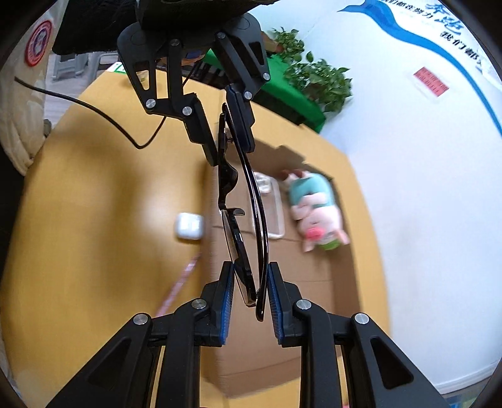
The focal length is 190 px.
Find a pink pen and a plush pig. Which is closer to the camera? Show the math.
Pink pen: at (179, 282), depth: about 25.6 cm
Plush pig: at (314, 213), depth: about 39.1 cm
Comparison: 25.6 < 39.1
Closer: pink pen
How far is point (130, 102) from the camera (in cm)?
33.1
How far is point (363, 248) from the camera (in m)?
0.598
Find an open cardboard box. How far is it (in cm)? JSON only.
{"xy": [314, 282], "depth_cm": 39.2}
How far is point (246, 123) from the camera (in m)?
0.157
